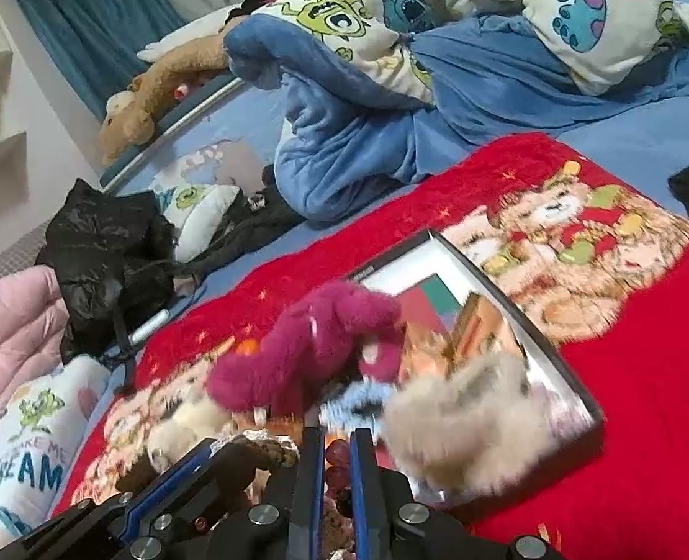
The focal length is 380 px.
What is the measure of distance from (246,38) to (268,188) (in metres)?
0.530

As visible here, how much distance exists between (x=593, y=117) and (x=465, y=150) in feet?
0.930

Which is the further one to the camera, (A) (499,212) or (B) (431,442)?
(A) (499,212)

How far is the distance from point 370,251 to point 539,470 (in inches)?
17.42

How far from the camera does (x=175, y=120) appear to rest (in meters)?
1.184

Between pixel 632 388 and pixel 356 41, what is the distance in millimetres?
744

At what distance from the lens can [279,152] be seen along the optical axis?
2.851ft

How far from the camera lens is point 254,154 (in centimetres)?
126.8

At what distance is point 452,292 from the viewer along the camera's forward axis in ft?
1.185

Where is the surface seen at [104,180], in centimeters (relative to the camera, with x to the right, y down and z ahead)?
(-96.2, -44.3, 130.6)

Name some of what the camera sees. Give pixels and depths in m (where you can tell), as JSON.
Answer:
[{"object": "magenta plush bear", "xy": [311, 349], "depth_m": 0.285}, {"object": "beige fluffy toy", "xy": [466, 417], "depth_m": 0.167}, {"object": "reddish bead string", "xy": [336, 459]}, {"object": "black-rimmed tray", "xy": [549, 352], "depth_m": 0.206}]

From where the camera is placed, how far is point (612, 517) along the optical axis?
0.412ft

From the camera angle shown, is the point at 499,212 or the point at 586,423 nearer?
the point at 586,423

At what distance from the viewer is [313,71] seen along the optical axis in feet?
2.282

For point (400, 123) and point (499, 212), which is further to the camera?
point (400, 123)

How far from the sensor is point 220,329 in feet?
2.079

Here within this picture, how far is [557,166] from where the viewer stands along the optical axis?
45.3 cm

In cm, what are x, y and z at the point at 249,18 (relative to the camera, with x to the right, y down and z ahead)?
(-20.0, -59.8, 69.3)
